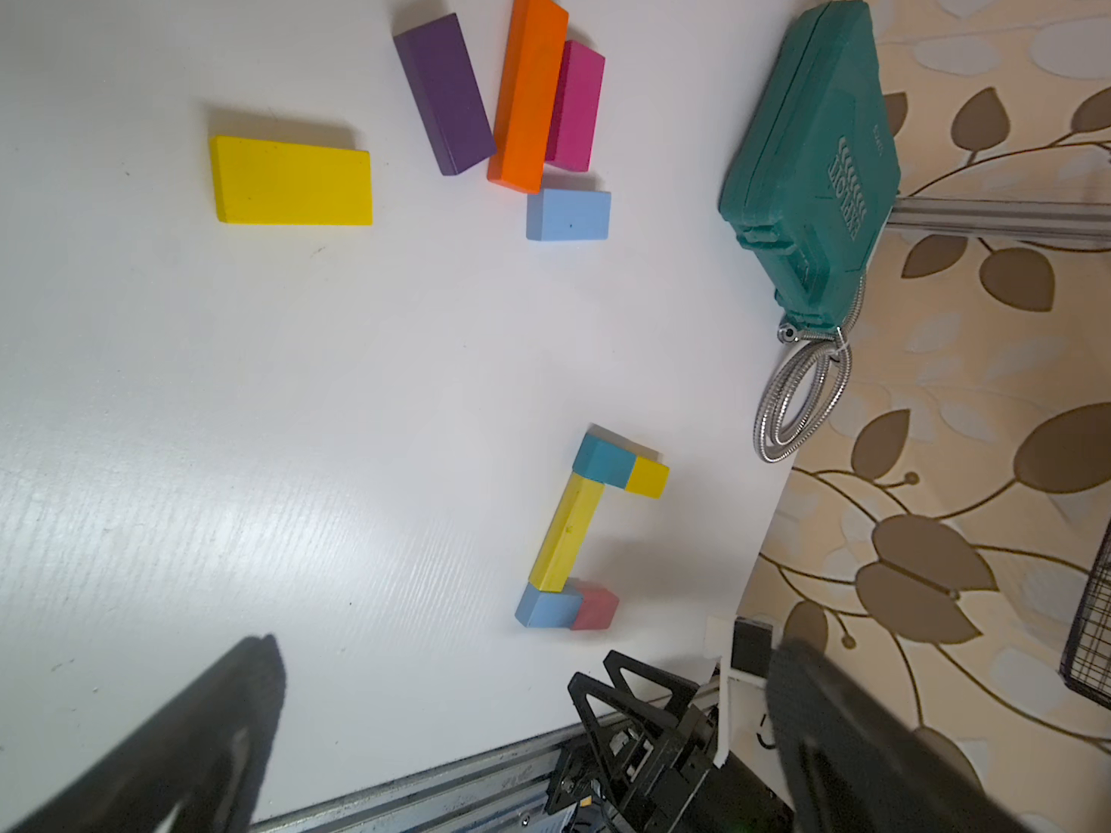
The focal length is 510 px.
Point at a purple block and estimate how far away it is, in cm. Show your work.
Location: (445, 94)
Edges: (417, 105), (478, 85)
Size in the image = sqrt((478 - 417)^2 + (105 - 85)^2) = 64 px
True size ≈ 3.2 cm
Distance = focal length * true size / size in the image = 510 * 3.2 / 64 = 25.5 cm
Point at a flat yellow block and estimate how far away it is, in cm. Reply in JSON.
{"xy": [292, 181], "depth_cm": 20.5}
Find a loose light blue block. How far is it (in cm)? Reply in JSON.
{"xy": [568, 215], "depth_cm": 30.6}
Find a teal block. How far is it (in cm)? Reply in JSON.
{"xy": [602, 459], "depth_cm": 39.5}
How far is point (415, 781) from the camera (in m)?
0.368
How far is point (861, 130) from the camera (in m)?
0.452
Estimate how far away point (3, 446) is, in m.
0.180
